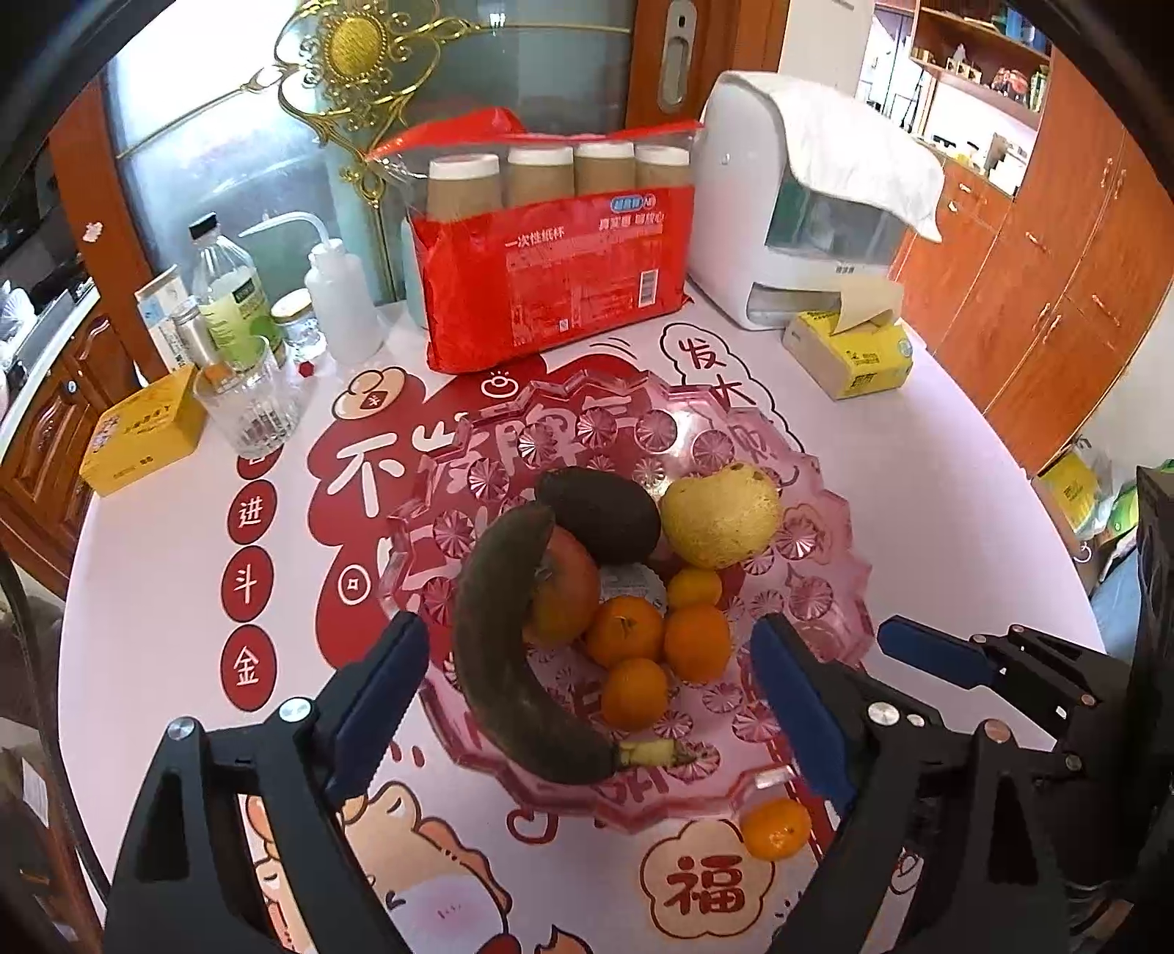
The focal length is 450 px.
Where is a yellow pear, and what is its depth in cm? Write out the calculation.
Location: (723, 511)
Edge pixels: (708, 474), (737, 564)
Apparent size = √((737 − 708)² + (564 − 474)²) = 95 px
Physical size ≈ 5.5 cm
Distance = focal length × physical size / apparent size = 450 × 5.5 / 95 = 26.1 cm
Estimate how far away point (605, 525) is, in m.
0.261
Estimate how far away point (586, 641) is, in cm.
24.6
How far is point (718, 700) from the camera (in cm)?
22.9
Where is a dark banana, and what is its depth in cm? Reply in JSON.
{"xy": [500, 646], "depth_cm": 18.4}
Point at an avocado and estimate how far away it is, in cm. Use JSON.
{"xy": [602, 511], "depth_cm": 26.1}
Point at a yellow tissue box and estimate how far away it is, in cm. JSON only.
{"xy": [852, 353], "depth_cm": 38.5}
